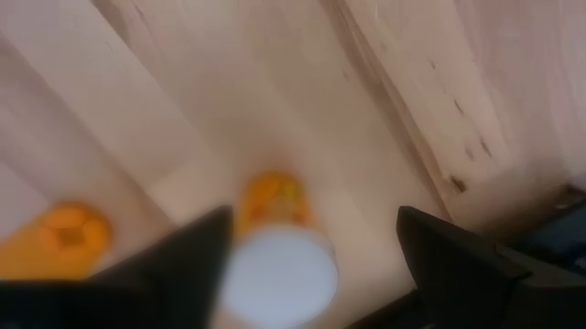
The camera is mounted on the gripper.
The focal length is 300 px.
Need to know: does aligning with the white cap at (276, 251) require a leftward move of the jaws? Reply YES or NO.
YES
